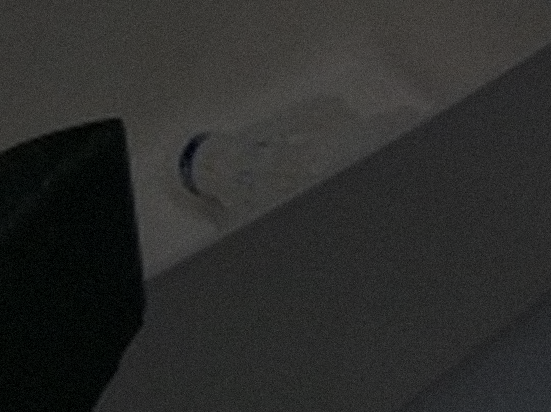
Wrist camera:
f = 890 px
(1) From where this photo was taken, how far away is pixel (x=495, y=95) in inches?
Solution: approximately 8.2 in
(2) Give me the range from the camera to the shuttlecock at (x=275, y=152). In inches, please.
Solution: approximately 13.4 in
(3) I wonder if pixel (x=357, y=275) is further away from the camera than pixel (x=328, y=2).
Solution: no
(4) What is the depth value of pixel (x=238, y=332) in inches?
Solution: approximately 8.5 in
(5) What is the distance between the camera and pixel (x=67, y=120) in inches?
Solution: approximately 14.7 in
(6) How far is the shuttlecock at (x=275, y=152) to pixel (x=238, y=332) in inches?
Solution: approximately 5.3 in
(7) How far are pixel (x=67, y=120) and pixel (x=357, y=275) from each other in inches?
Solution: approximately 7.3 in
